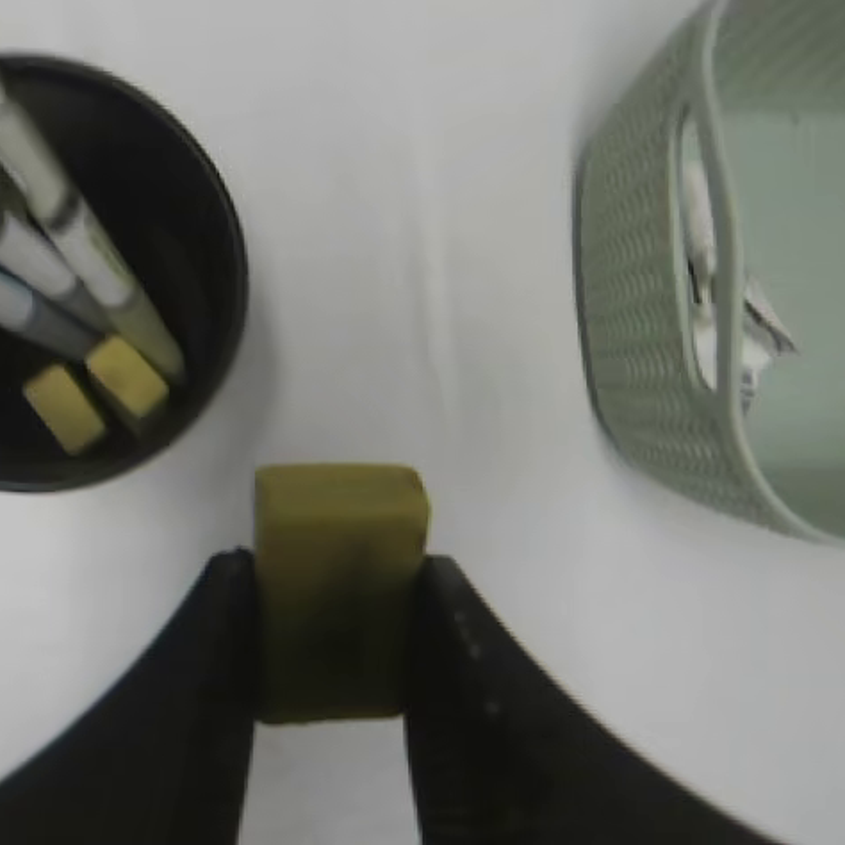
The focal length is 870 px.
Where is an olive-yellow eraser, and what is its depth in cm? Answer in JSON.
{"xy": [337, 560], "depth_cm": 11.1}
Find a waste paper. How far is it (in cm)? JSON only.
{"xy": [762, 336], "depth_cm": 29.8}
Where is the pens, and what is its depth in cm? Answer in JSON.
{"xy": [29, 250], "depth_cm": 18.7}
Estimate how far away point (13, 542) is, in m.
0.260
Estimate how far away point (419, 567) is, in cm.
11.2
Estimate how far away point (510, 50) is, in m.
0.293
